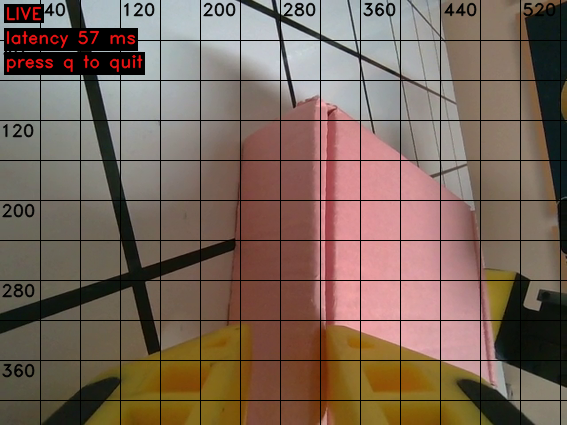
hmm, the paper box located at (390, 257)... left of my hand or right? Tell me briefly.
Confirmed: right.
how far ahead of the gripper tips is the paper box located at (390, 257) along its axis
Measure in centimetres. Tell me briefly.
Approx. 3.9 cm.
